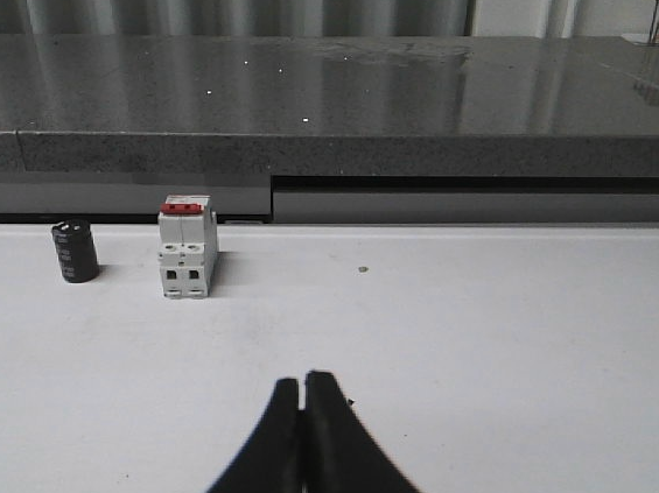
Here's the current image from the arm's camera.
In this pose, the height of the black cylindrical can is 49 mm.
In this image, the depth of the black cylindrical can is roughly 468 mm.
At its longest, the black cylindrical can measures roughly 52 mm.
